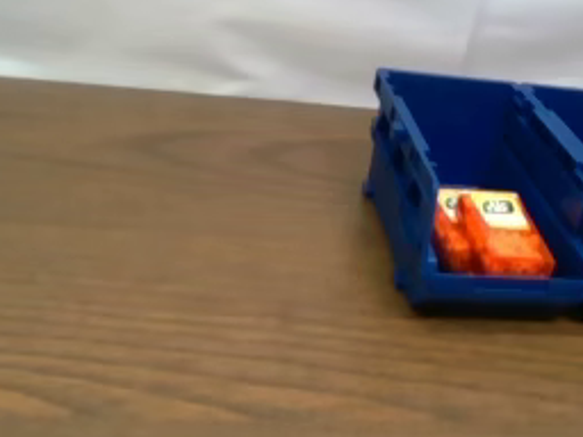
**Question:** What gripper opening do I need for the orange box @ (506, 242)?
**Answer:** Around 4.0 cm across.

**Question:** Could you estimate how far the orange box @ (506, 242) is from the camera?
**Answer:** It's 38.7 cm away.

